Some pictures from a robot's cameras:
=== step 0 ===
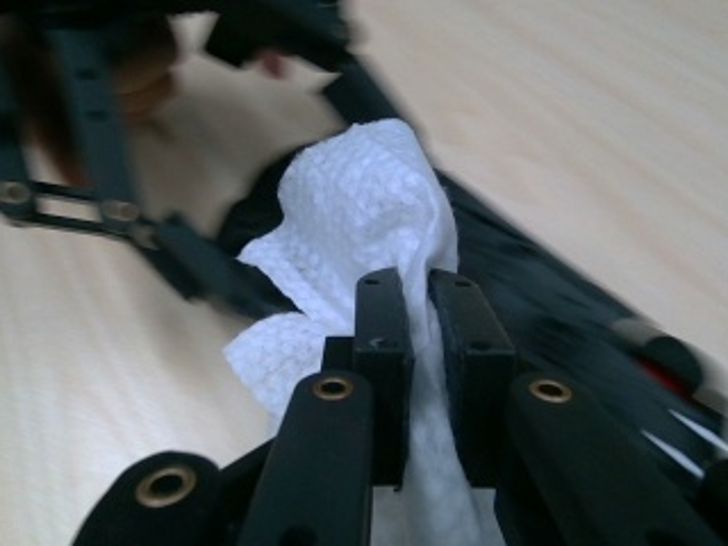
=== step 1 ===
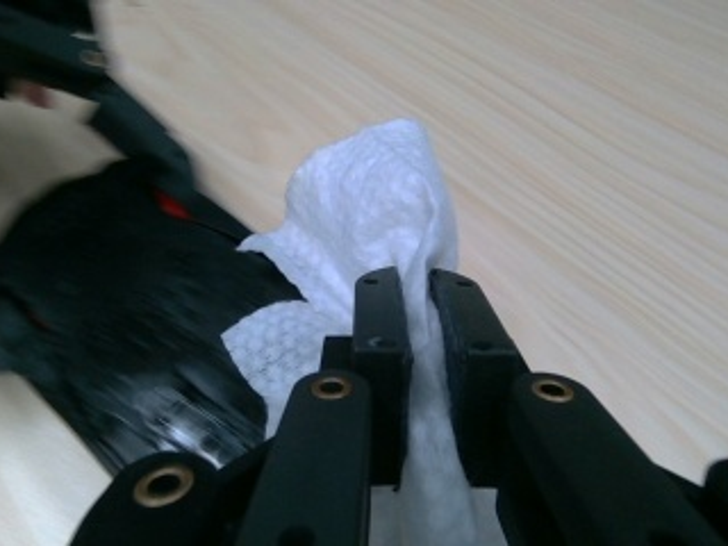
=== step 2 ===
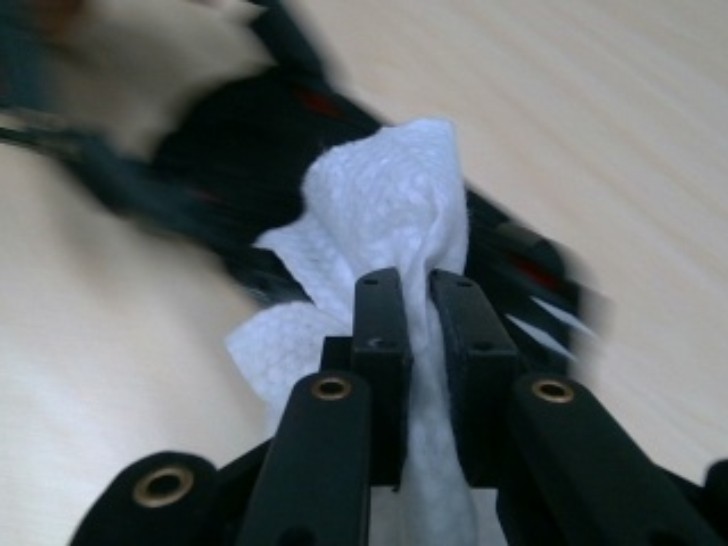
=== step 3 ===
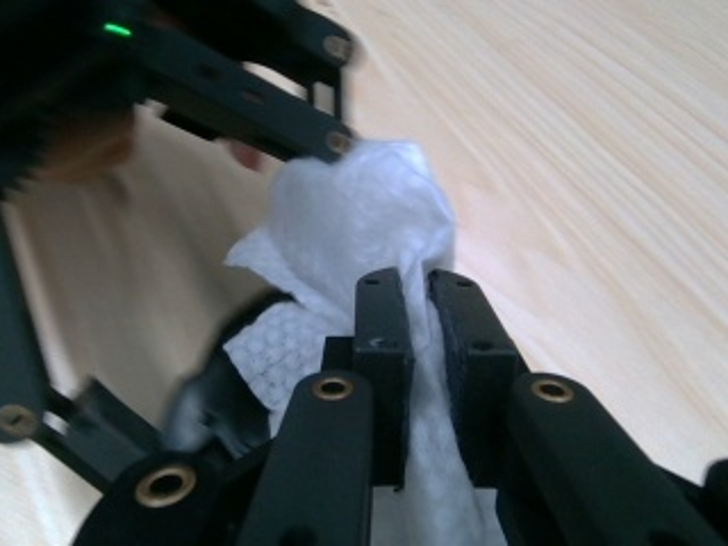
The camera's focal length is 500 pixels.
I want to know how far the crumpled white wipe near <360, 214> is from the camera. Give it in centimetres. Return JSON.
{"estimate_cm": 9.2}
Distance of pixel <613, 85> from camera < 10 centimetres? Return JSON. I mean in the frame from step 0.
{"estimate": false}
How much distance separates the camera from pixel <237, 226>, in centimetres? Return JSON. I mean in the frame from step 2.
{"estimate_cm": 13.9}
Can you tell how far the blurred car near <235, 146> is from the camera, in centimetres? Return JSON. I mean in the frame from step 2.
{"estimate_cm": 15.7}
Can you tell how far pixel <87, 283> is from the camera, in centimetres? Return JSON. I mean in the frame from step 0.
{"estimate_cm": 16.9}
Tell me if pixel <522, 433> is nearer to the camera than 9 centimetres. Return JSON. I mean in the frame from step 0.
{"estimate": true}
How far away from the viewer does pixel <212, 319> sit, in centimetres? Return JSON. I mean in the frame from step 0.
{"estimate_cm": 16.1}
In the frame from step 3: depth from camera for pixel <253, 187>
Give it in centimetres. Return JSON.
{"estimate_cm": 18.5}
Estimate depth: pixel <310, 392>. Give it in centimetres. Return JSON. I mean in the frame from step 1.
{"estimate_cm": 6.4}
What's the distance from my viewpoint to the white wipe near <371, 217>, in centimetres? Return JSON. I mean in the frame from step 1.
{"estimate_cm": 9.2}
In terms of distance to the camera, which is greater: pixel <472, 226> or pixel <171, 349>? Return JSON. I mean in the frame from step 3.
{"estimate": "pixel <472, 226>"}
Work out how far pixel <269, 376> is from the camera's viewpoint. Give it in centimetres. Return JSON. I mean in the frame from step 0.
{"estimate_cm": 9.0}
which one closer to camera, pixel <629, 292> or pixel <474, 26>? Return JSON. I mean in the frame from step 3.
{"estimate": "pixel <629, 292>"}
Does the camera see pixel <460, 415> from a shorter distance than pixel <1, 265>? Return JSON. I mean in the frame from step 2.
{"estimate": true}
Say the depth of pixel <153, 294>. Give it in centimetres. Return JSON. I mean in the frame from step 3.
{"estimate_cm": 15.9}
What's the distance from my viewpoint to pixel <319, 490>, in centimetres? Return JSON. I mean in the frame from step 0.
{"estimate_cm": 4.9}
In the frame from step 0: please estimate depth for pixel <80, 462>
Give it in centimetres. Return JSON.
{"estimate_cm": 13.5}
